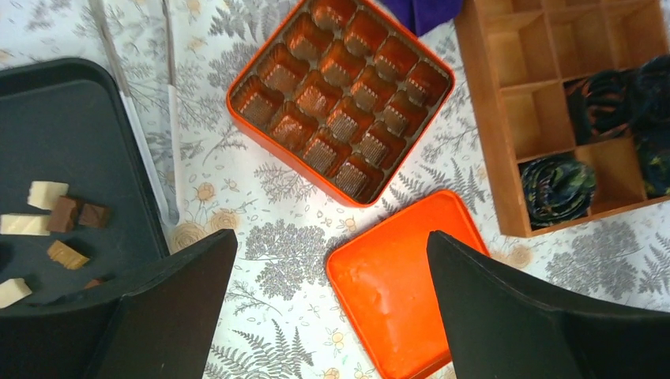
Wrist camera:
How far is the orange lid from the fingertips along the camera's axes (x forward, y left, z up)? Express x, y, z in m as the signed offset from the fingertips to it.
Answer: (0.248, -0.051, -0.071)
